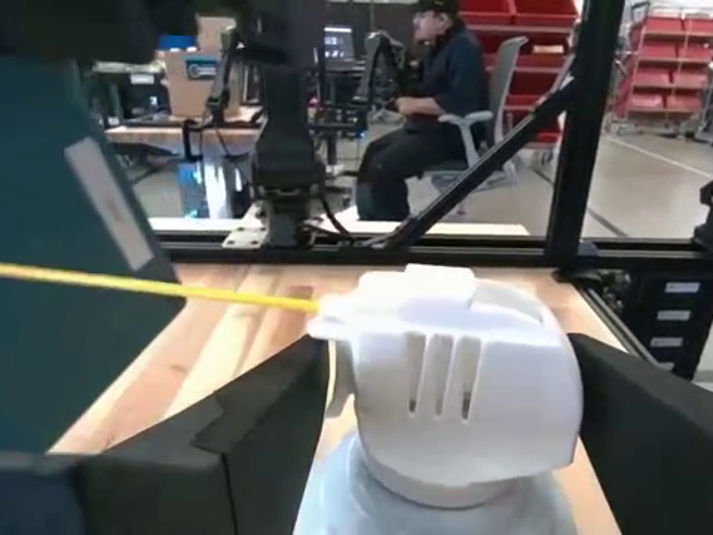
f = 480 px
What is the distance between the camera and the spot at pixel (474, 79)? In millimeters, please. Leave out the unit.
2535
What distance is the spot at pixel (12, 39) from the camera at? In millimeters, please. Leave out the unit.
158
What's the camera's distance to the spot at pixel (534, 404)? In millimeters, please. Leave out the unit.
89
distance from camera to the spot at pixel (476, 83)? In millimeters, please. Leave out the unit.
2545
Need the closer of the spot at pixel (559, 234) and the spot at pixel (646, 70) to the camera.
spot at pixel (559, 234)
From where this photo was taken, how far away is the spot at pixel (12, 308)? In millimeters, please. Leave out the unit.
193
